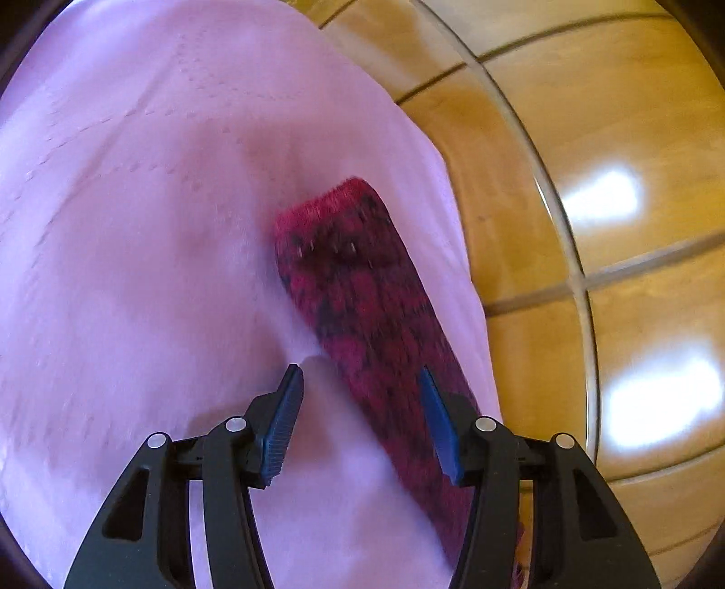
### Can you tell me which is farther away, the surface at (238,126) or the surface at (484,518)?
The surface at (238,126).

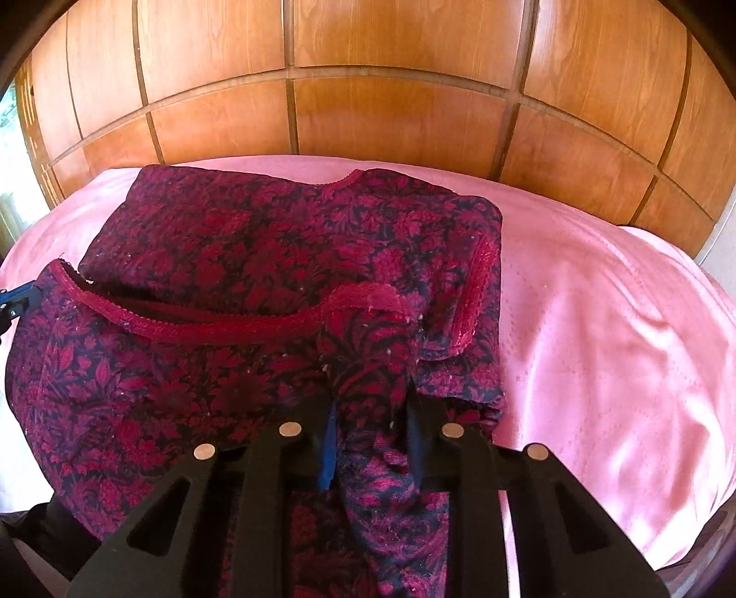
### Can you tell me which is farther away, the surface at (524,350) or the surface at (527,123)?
The surface at (527,123).

